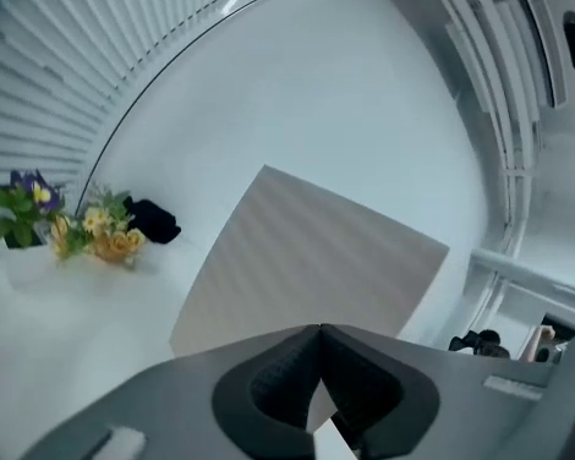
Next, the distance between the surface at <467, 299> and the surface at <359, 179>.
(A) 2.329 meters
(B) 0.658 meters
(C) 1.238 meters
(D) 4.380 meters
A

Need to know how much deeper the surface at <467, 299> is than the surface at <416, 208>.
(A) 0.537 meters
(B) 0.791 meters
A

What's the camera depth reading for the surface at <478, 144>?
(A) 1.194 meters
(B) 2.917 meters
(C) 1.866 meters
A

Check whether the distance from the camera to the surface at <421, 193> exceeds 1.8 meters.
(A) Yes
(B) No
B

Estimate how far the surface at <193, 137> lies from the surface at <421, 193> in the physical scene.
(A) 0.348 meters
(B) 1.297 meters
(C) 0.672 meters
B

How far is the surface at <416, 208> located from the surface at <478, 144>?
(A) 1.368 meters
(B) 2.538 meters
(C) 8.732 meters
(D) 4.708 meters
A

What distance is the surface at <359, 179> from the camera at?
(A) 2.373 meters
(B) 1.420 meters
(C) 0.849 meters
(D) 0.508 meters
C

